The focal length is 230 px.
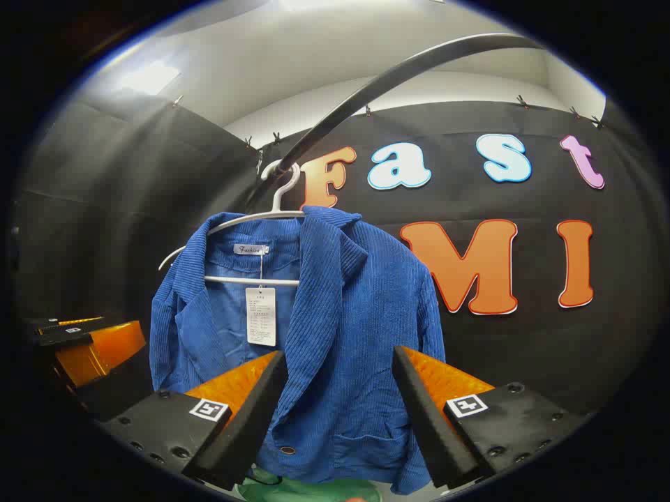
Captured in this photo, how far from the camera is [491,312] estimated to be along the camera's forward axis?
1.613 ft

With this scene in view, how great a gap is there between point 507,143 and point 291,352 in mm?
938

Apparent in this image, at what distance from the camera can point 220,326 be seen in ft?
0.943

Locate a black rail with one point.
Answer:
[376,83]

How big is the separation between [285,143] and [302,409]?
1350 millimetres

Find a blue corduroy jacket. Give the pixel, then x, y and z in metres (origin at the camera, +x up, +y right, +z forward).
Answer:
[334, 314], at (-0.074, 0.000, 0.223)

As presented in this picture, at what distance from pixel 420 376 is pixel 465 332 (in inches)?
22.38

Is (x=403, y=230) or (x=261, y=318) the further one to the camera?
(x=403, y=230)

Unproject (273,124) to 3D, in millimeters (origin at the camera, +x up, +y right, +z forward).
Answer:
(1586, -680, 2046)

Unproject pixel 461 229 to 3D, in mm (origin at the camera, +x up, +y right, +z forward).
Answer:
(76, 376, 589)

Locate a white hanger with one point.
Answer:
(276, 206)

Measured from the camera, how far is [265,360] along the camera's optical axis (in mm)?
123

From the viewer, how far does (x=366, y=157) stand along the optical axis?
0.844 meters

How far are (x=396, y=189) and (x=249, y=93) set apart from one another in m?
2.476

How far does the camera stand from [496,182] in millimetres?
553

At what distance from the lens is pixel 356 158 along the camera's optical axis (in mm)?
866

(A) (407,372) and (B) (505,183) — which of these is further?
(B) (505,183)

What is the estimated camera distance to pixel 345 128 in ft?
3.135

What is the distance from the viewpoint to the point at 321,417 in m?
0.201

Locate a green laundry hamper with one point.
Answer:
(313, 488)

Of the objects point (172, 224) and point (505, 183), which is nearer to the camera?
point (505, 183)
